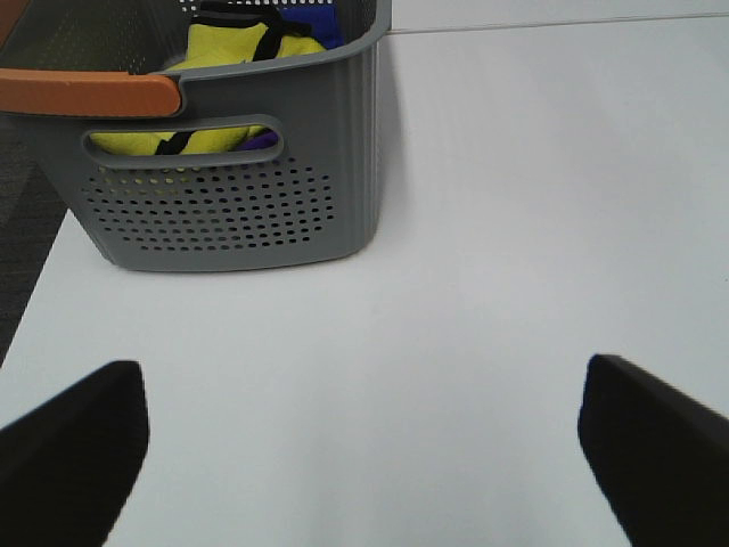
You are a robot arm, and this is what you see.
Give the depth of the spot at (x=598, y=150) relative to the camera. Approximately 0.507 m.
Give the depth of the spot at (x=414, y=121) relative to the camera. Approximately 0.547 m.
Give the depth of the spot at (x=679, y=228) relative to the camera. Approximately 0.448 m.
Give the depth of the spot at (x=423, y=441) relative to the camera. Approximately 0.351 m.
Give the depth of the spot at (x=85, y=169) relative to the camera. Approximately 0.348 m.
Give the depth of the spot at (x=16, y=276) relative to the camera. Approximately 1.408 m.
